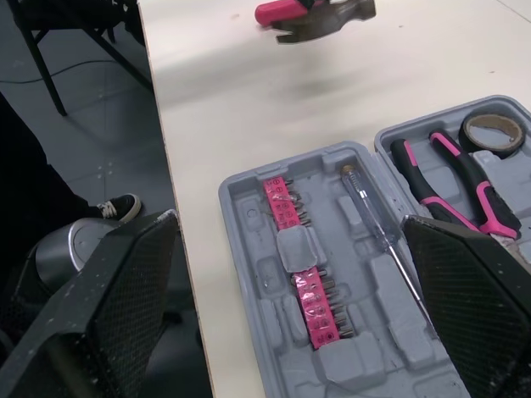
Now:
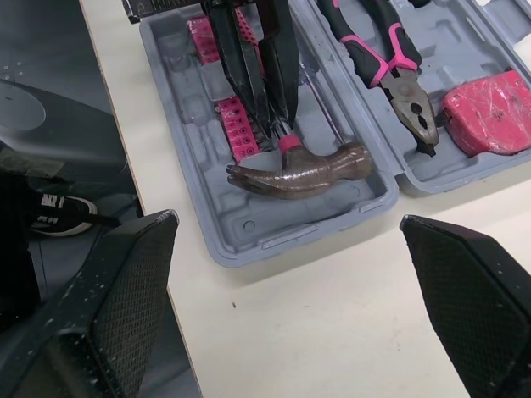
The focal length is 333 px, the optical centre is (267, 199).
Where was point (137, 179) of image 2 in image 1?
[208, 353]
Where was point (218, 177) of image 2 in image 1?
[293, 362]
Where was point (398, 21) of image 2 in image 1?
[485, 179]
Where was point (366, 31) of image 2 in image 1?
[448, 188]
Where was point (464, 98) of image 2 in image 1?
out of view
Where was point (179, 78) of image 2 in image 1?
[253, 238]
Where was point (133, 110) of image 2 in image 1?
[208, 271]
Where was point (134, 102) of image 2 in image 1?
[209, 261]
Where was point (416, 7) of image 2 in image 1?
[502, 158]
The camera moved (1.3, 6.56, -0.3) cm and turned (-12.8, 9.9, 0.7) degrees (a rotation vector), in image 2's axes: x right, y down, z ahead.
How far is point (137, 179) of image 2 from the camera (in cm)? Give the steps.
Same point in image 1: (208, 353)
Lens distortion: small
With the camera's turn undone = (208, 353) rotated by (12.8, -9.9, -0.7) degrees = (154, 275)
Parallax in y = 275 − 179 = 96 px
Pixels from centre = 275 − 199 = 76 px
Depth = (focal length × move down − pixels from centre × move ahead) ÷ parallax = (333 × 6.56 − 76 × (-0.3)) ÷ 96 = (2184.48 − (-22.8)) ÷ 96 = 2207.28 ÷ 96 = 23.0 cm
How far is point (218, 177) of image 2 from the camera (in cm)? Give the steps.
Same point in image 1: (293, 362)
Lens distortion: small
With the camera's turn undone = (293, 362) rotated by (12.8, -9.9, -0.7) degrees = (237, 278)
Parallax in y = 278 − 177 = 101 px
Pixels from centre = 278 − 199 = 79 px
Depth = (focal length × move down − pixels from centre × move ahead) ÷ parallax = (333 × 6.56 − 79 × (-0.3)) ÷ 101 = (2184.48 − (-23.7)) ÷ 101 = 2208.18 ÷ 101 = 21.9 cm
